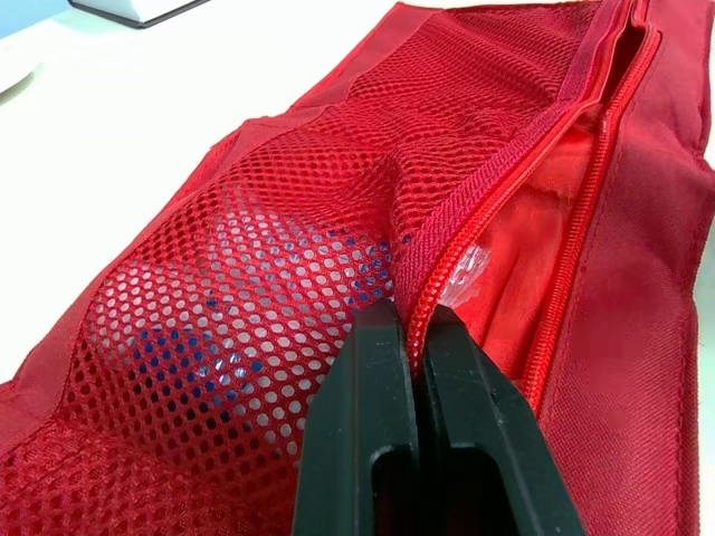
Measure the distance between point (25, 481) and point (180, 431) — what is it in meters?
0.034

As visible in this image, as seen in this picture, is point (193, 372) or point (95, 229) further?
point (95, 229)

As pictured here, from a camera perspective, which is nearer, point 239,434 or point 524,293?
point 239,434

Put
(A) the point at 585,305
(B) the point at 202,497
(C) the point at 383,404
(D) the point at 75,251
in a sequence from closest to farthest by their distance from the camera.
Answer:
(C) the point at 383,404
(B) the point at 202,497
(A) the point at 585,305
(D) the point at 75,251

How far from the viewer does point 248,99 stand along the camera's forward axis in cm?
31.8

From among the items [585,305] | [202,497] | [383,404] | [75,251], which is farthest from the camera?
[75,251]

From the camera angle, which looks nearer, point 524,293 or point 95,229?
point 524,293

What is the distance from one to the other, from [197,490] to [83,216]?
0.214 meters

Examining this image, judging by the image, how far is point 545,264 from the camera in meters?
0.134

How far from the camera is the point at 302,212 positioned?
0.130 m

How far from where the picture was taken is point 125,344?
4.30 inches

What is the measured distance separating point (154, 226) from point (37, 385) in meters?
0.055

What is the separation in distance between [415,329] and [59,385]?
9.7cm

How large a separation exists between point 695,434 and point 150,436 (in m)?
0.134

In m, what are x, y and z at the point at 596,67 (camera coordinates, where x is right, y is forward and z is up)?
(0.085, 0.156, 0.072)

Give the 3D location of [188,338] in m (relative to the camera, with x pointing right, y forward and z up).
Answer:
(-0.041, 0.106, -0.017)

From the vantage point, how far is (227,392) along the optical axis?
0.097 m

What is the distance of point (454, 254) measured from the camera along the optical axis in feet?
0.255

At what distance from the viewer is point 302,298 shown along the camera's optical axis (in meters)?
0.107

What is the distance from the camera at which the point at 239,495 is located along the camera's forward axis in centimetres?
8.8

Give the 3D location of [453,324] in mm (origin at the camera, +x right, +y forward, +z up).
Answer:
(16, 74, -10)

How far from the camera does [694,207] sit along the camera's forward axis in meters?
0.152

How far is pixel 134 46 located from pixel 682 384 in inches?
19.85
